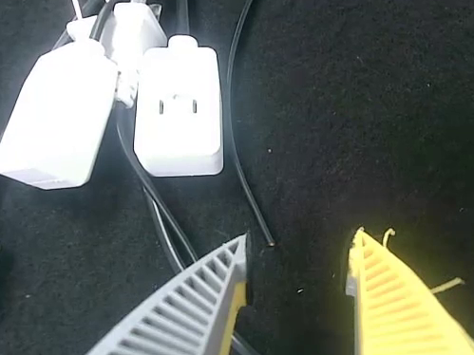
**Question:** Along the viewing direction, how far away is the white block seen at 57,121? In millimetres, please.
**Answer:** approx. 150 mm

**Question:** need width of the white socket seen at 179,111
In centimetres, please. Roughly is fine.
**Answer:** approx. 3 cm

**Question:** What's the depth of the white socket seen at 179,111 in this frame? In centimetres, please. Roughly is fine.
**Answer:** approx. 16 cm

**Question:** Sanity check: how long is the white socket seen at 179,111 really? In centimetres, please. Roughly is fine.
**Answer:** approx. 6 cm

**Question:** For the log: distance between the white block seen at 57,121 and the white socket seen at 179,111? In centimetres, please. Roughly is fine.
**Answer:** approx. 4 cm

